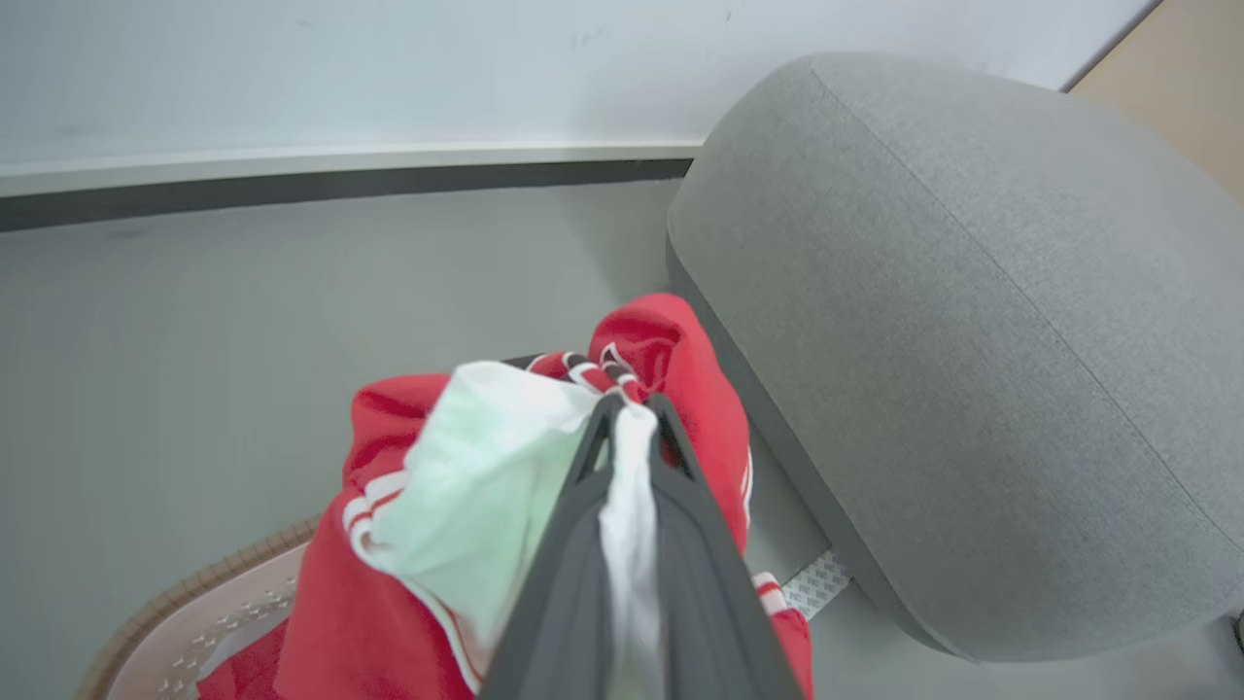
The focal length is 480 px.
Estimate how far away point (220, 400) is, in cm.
40.7
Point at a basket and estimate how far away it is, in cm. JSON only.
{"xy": [193, 584], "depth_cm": 22.4}
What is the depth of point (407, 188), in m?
0.59
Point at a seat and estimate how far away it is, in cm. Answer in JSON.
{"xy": [971, 340], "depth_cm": 32.9}
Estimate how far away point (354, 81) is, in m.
0.47
